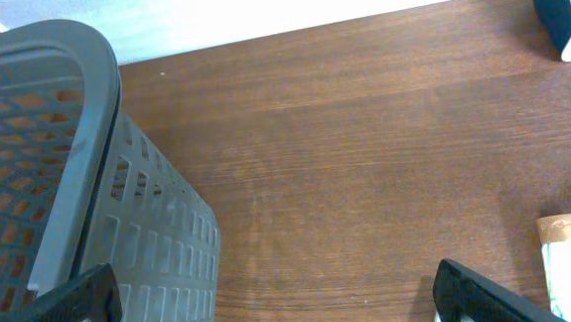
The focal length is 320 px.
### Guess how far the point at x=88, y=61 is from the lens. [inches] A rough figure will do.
Roughly 7 in.

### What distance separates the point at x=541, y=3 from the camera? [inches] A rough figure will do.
Roughly 17 in.

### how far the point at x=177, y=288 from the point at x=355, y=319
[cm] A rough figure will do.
Roughly 20 cm.

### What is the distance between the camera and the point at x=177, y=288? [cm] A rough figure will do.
Roughly 27 cm.

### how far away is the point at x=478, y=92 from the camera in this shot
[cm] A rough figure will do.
Roughly 42 cm.

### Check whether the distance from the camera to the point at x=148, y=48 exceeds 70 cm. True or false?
False.

